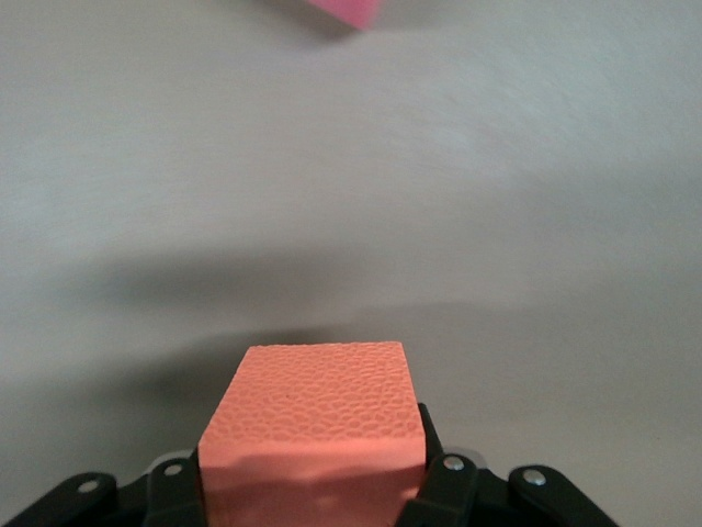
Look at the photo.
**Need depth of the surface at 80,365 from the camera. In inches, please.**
9.6 inches

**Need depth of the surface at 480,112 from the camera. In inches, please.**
8.6 inches

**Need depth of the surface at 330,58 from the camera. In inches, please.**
8.4 inches

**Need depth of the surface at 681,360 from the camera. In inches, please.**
9.6 inches

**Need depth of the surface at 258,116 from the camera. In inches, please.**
8.6 inches

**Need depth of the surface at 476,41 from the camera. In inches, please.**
8.4 inches

